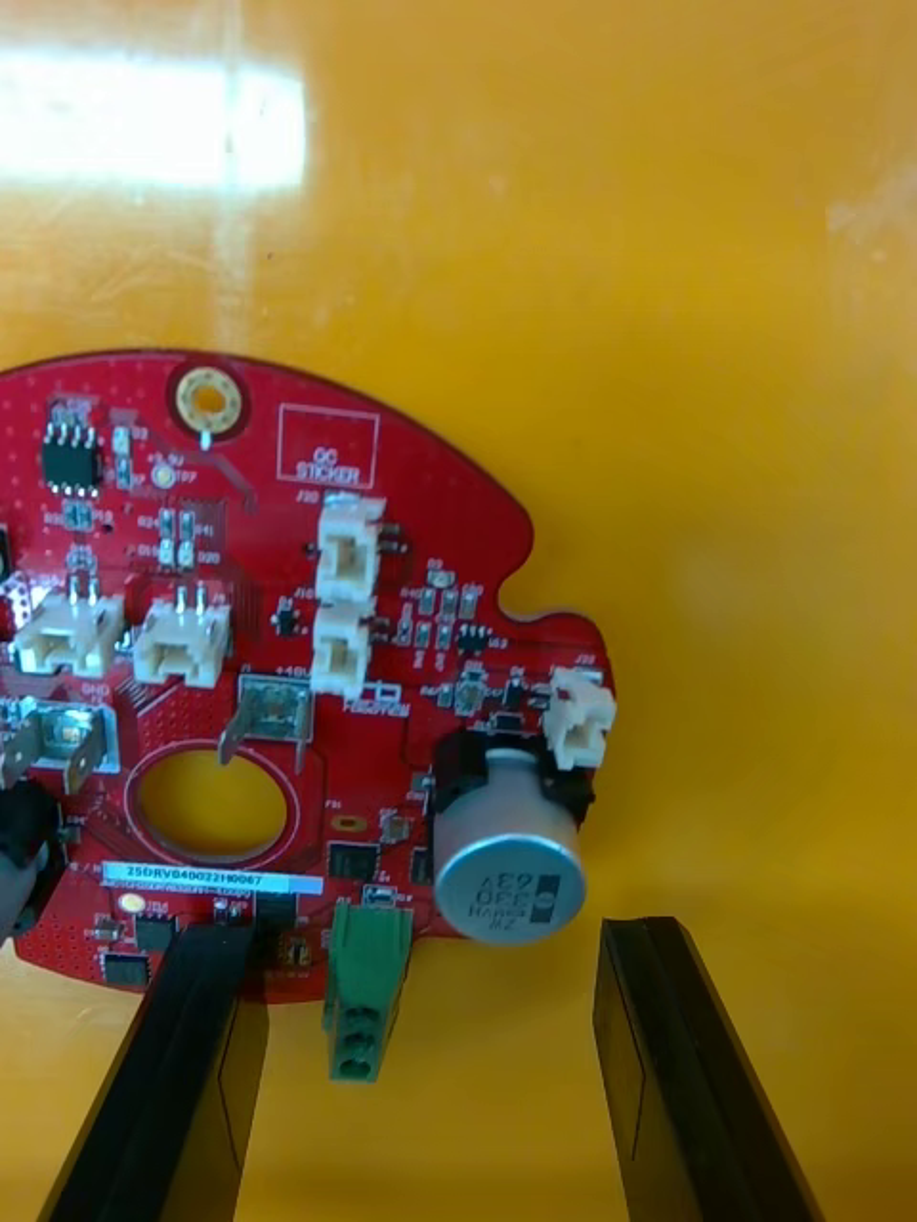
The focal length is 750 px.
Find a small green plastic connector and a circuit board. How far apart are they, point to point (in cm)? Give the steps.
Small green plastic connector: at (367, 961), depth ~ 9.5 cm
Circuit board: at (191, 531), depth ~ 7.6 cm
Gap across the image ~ 5.6 cm
Depth gap = 9.5 - 7.6 = 1.9 cm
Distance = sqrt(gap across the image**2 + depth gap**2) = sqrt(5.6**2 + 1.9**2) = 5.9 cm
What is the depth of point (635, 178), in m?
0.078
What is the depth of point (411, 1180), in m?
0.122
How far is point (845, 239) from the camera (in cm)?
8.1
